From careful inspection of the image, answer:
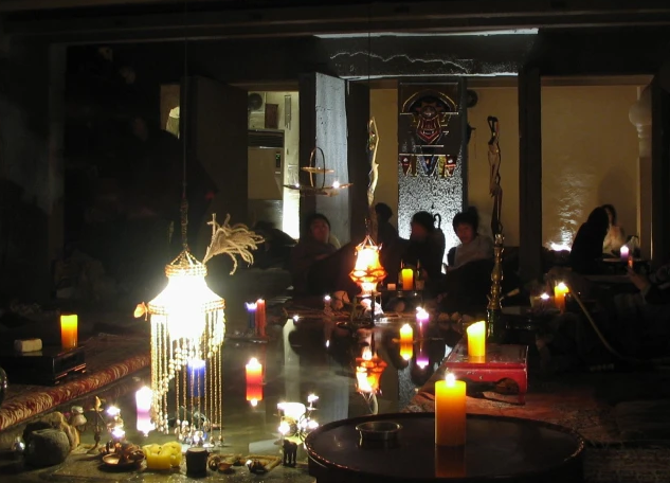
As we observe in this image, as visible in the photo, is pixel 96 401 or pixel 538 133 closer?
pixel 96 401

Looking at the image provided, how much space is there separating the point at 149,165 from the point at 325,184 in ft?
8.10

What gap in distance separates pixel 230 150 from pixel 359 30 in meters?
3.43

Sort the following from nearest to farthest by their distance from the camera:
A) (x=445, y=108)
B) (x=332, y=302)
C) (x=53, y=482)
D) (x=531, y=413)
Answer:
(x=53, y=482), (x=531, y=413), (x=332, y=302), (x=445, y=108)

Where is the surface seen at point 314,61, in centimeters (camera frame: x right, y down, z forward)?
(-27, -240, 1288)

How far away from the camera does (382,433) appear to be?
3.61 m

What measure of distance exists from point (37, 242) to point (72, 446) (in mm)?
7303

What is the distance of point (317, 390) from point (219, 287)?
6.83 meters

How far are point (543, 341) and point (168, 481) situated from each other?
3327mm

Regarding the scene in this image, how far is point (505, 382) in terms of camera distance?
5.94 m

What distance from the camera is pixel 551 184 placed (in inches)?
635

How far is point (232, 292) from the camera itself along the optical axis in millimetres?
13059

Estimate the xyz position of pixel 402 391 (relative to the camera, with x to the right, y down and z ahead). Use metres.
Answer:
(0.46, 1.03, 6.56)

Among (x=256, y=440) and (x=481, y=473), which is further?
(x=256, y=440)

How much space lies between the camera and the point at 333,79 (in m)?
12.8

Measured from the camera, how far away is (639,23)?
1053 centimetres

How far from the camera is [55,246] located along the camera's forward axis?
1217 centimetres

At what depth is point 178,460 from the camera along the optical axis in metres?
4.79

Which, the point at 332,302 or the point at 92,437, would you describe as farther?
the point at 332,302

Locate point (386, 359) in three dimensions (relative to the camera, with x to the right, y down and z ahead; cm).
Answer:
(42, 96, 780)

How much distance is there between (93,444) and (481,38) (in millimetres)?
8737

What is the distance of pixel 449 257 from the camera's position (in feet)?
39.2

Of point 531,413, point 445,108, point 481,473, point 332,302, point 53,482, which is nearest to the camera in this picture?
point 481,473
